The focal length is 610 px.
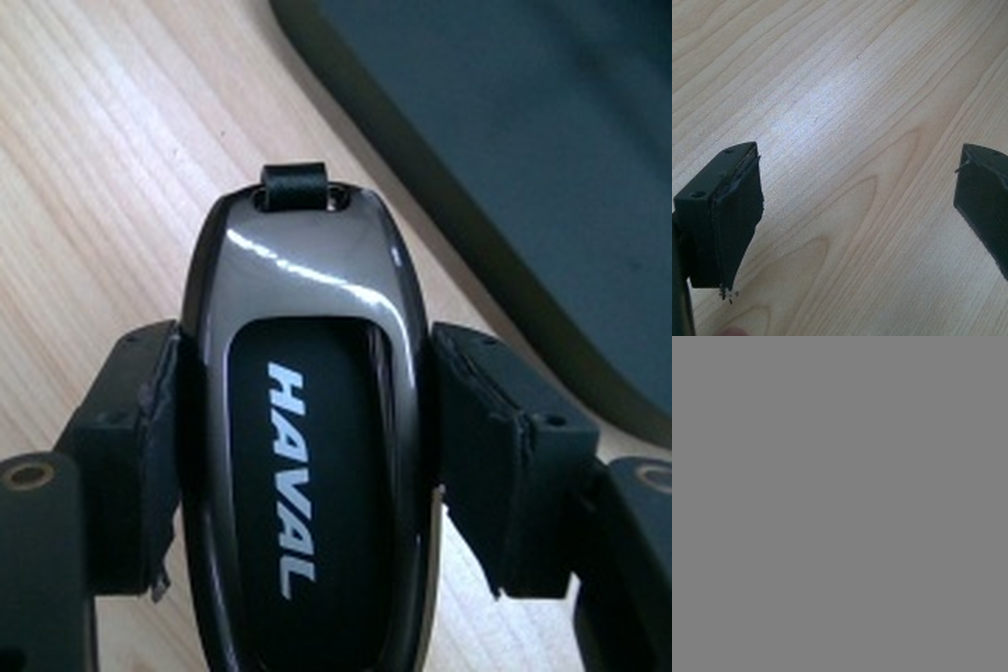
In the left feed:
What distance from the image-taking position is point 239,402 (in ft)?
0.290

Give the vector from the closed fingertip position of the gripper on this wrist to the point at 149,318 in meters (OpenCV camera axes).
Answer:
(-0.056, -0.013, 0.086)

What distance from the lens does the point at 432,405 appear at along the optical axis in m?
0.094

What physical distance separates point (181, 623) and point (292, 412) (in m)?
0.129

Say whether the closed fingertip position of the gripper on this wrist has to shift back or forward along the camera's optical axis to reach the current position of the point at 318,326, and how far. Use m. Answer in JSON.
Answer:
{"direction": "back", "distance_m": 0.021}

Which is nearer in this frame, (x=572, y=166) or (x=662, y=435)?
(x=662, y=435)

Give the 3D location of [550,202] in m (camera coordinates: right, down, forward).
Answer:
(0.077, -0.049, 0.235)

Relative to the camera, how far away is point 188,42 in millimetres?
220

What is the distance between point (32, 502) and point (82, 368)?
141 mm

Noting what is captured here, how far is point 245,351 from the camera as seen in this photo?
0.294 ft

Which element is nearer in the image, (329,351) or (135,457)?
(135,457)

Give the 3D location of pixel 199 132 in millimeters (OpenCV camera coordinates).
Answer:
(-49, -73, 214)

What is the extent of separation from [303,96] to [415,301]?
0.512 feet

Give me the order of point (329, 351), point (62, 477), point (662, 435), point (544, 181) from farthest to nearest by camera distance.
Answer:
point (544, 181) > point (662, 435) > point (329, 351) > point (62, 477)

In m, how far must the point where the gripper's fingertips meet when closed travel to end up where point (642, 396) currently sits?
0.128

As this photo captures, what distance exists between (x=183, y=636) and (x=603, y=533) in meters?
0.154

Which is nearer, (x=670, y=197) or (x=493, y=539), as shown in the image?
(x=493, y=539)

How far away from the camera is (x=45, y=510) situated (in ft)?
0.193

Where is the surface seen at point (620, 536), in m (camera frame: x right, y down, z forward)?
(0.028, 0.020, 0.065)

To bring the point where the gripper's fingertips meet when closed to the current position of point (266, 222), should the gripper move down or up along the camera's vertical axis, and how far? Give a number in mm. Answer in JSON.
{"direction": "up", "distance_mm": 24}

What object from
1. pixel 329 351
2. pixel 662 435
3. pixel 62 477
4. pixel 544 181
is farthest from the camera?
pixel 544 181

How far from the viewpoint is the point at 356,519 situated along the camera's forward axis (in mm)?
89

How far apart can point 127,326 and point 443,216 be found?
0.375 feet

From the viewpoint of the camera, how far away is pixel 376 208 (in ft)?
0.322

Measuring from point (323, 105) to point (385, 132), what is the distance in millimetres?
28

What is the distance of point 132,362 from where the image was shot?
0.277 ft

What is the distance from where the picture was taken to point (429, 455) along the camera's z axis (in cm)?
9.3
